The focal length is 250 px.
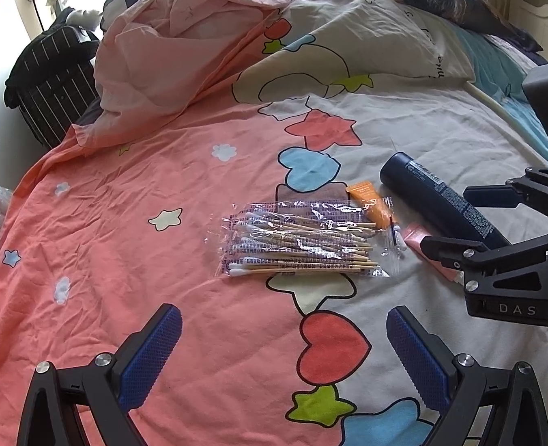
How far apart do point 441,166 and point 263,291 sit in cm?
21.5

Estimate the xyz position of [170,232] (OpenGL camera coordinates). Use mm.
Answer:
(-91, -7, -208)

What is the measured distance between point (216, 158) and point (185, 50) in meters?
0.193

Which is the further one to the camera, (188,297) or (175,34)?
(175,34)

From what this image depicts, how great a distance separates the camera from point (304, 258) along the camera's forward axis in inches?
6.73

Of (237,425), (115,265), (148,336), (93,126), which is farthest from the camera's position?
(93,126)

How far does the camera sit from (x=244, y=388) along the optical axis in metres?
0.129

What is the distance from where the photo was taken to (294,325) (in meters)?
0.150

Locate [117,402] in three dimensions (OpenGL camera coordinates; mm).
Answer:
(-44, -48, -45)

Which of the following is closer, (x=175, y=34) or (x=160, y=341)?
(x=160, y=341)

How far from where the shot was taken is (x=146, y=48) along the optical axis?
0.261 meters

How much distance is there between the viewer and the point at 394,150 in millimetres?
233

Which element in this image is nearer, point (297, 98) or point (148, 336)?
point (148, 336)

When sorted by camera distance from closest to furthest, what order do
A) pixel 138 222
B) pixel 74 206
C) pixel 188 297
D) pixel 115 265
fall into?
pixel 188 297
pixel 115 265
pixel 138 222
pixel 74 206

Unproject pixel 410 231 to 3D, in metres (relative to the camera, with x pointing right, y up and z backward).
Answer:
(0.106, -0.005, -0.174)

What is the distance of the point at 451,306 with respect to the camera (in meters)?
0.136

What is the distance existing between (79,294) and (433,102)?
0.510 metres

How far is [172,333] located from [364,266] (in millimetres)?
126

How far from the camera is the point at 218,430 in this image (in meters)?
0.114

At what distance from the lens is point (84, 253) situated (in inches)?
8.27

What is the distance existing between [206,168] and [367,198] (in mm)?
161

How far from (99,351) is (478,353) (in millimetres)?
288

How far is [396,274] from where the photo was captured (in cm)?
15.9
